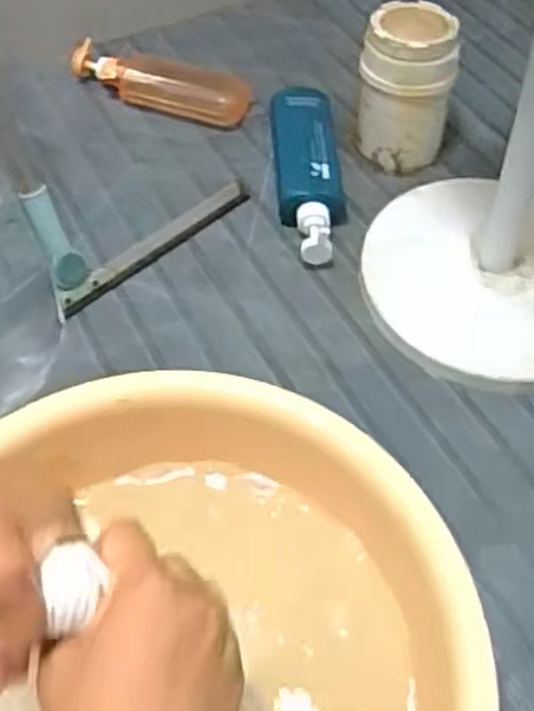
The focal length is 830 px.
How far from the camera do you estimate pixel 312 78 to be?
3.689 ft

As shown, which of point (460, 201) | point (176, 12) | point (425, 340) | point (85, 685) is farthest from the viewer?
point (176, 12)

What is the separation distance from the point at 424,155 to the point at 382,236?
13.4cm

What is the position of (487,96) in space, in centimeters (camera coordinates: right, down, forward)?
(30.5, -35.8, 110.4)

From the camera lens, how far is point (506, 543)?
75.5 cm

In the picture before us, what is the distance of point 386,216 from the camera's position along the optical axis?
0.953 metres

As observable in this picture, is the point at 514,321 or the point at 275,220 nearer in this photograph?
the point at 514,321

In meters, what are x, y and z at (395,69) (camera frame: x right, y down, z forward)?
(0.147, -0.328, 0.913)

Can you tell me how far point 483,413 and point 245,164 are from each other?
0.436m

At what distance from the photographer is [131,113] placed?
3.465 ft

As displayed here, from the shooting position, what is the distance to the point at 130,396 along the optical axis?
0.510 metres

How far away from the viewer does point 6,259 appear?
3.085ft

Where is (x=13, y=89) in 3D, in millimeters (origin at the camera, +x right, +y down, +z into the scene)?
(-327, -343, 1037)

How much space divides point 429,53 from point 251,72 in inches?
12.32

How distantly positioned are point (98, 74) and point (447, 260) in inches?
20.83

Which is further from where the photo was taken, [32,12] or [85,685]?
[32,12]

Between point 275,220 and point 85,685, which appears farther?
point 275,220

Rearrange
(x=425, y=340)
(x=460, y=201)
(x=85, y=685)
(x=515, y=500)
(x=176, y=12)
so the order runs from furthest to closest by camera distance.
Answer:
(x=176, y=12) > (x=460, y=201) > (x=425, y=340) > (x=515, y=500) > (x=85, y=685)

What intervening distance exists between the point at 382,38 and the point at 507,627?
2.005ft

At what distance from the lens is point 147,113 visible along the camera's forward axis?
41.54 inches

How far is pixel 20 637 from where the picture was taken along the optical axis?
0.325 meters

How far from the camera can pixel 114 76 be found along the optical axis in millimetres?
1059

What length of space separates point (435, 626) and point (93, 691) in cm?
19.8
